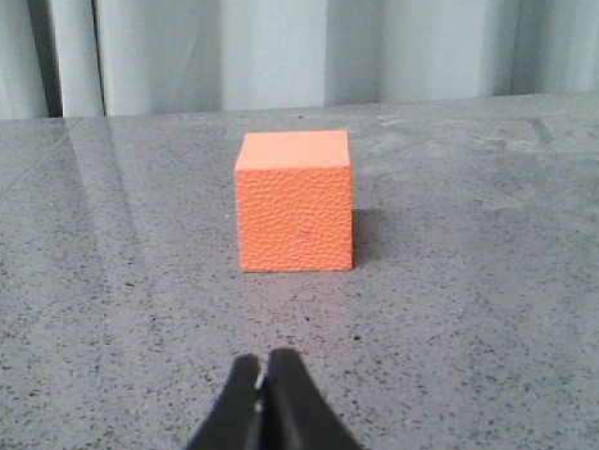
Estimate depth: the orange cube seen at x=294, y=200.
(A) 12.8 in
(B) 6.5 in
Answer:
A
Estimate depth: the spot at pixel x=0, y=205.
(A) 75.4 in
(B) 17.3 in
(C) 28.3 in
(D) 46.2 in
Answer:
B
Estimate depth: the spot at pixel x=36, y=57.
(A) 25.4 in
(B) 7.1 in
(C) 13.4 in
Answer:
A
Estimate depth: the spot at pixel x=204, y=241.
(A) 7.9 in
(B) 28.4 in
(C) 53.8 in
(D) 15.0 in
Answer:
D
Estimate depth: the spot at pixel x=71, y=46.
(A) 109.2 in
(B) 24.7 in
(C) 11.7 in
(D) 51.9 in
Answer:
B
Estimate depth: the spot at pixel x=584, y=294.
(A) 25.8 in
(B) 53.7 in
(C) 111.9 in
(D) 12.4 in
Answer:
D
